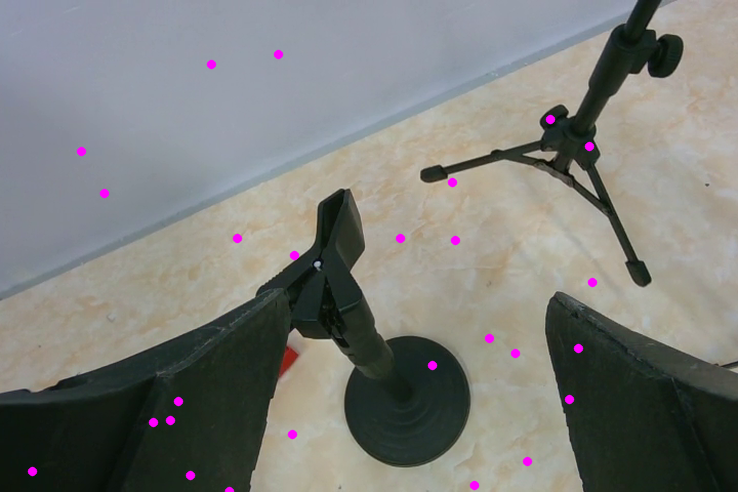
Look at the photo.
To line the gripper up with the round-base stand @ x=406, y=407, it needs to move 0.6cm to the left.
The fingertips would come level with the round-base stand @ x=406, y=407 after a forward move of 5.4cm.
